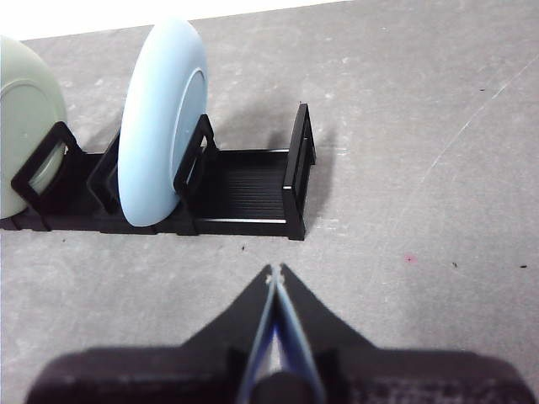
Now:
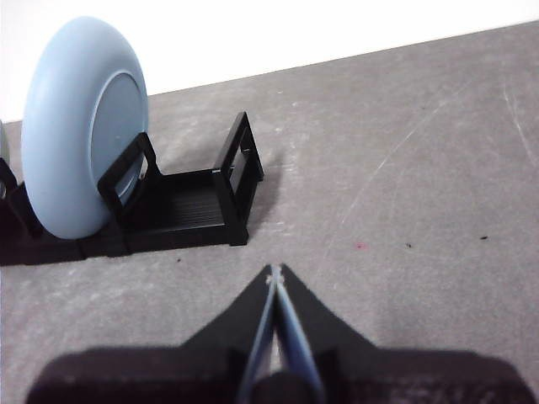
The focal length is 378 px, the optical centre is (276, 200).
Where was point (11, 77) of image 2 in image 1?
out of view
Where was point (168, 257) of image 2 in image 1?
[233, 243]
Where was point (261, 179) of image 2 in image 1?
[314, 163]
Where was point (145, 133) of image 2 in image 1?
[205, 114]
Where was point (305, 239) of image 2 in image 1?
[358, 242]
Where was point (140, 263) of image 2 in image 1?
[207, 245]
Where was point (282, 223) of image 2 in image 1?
[337, 221]
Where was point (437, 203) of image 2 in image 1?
[485, 220]
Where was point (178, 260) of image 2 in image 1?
[243, 248]
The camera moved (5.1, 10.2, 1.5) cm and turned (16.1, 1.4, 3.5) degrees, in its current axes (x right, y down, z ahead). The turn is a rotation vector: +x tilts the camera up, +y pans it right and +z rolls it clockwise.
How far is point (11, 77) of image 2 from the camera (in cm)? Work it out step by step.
In image 1: out of view, so can't triangulate
Estimated depth ≈ 83.0 cm
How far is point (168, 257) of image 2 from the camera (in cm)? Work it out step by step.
In image 1: (233, 243)
Lens distortion: small
Corrected for the turn = (233, 243) rotated by (-16.1, -1.4, -3.5) degrees = (226, 361)
Shift in y = 361 - 257 = 104 px
Pixels from centre = 361 - 200 = 161 px
Depth = (focal length * move down - pixels from centre * move ahead) / shift = (378 * 10.2 - 161 * 1.5) / 104 = (3855.6 - 241.5) / 104 = 3614.1 / 104 = 34.8 cm
